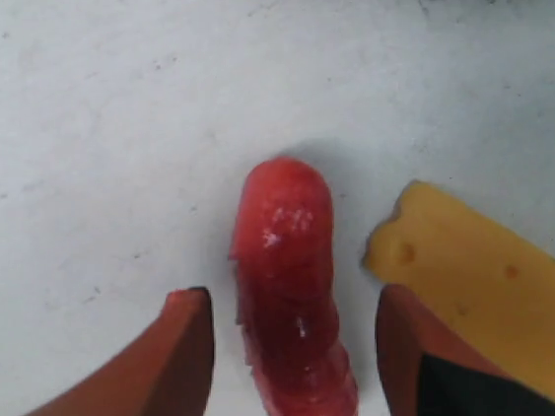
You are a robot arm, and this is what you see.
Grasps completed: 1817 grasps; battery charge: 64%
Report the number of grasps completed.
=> 1817 grasps
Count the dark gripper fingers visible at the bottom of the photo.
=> Two fingers
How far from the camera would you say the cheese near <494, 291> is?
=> 5.2 inches
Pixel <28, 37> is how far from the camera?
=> 4.7 inches
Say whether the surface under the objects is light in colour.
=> Yes, the surface is a pale, whitish colour.
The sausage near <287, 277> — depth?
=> 4.9 inches
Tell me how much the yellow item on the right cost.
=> I can't tell its price from a photo.
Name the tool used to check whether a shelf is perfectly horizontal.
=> A spirit level is used to check whether a shelf is horizontal.
